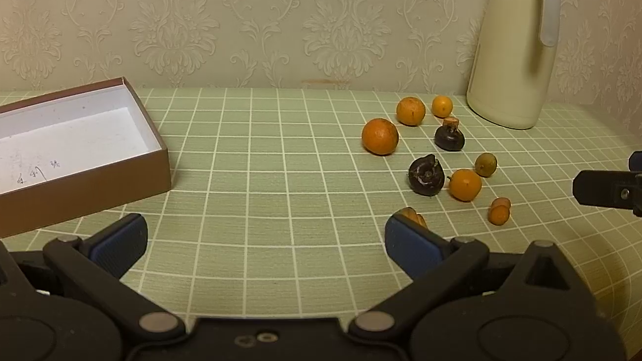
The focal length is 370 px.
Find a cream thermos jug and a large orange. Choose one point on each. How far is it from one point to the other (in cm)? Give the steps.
Cream thermos jug: pixel (518, 35), depth ≈ 40.1 cm
Large orange: pixel (379, 133), depth ≈ 38.1 cm
Gap across the image ≈ 25.7 cm
Depth gap = 40.1 − 38.1 = 2.0 cm
Straight-line distance = √(gap across the image² + depth gap²) = √(25.7² + 2.0²) = 25.8 cm
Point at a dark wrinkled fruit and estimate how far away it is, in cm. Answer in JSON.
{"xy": [425, 173], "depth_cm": 33.0}
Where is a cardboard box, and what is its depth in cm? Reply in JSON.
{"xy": [48, 160], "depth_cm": 35.7}
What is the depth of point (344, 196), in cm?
33.2
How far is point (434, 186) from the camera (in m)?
0.33
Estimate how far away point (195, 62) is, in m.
0.54
